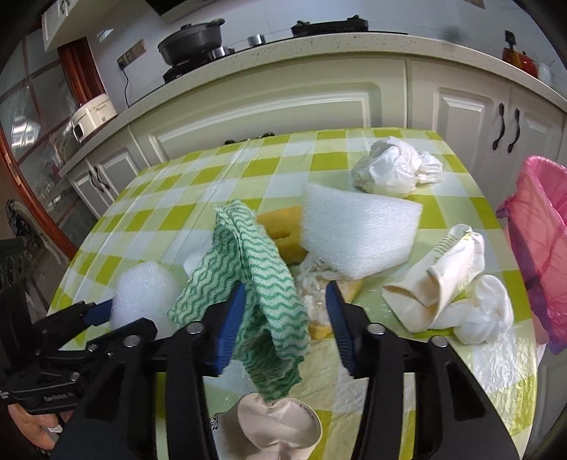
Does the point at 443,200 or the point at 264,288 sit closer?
the point at 264,288

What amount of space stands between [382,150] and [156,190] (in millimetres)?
444

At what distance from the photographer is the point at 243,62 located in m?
0.322

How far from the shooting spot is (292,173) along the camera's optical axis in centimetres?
31.9

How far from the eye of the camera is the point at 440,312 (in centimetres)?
10.8

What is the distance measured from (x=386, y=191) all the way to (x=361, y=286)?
103 mm

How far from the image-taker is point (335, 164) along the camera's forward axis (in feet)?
1.023

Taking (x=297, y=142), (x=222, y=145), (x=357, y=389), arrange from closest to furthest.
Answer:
(x=357, y=389) → (x=297, y=142) → (x=222, y=145)

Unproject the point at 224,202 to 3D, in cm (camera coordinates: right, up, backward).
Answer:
(-8.8, 4.6, -31.0)

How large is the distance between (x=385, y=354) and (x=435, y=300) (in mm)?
95

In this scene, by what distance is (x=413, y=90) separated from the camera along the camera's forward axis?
0.317 m

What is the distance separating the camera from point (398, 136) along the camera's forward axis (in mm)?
342

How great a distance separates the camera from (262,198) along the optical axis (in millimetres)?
293

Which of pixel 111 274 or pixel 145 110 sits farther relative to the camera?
pixel 145 110

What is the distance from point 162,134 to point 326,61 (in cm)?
47.3

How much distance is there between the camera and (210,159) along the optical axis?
0.445 meters

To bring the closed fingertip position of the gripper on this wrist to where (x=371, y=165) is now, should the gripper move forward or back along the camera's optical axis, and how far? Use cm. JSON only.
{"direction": "forward", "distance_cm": 7.1}

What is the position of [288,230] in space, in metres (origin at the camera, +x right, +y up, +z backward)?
(0.003, 0.003, -0.198)

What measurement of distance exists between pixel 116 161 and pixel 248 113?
0.574 meters

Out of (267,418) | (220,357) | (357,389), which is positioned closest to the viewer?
(220,357)

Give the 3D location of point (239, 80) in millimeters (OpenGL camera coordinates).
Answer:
(-96, 324, -372)

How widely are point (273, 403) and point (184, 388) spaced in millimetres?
83

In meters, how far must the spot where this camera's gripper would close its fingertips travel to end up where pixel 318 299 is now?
0.030

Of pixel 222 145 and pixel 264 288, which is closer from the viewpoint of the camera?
pixel 264 288

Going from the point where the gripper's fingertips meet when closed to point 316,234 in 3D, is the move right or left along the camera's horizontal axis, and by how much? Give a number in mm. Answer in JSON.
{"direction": "right", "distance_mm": 22}

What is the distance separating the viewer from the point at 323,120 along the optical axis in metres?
0.420

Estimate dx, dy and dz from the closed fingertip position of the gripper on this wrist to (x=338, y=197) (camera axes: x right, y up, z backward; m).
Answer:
(0.034, 0.060, -0.012)
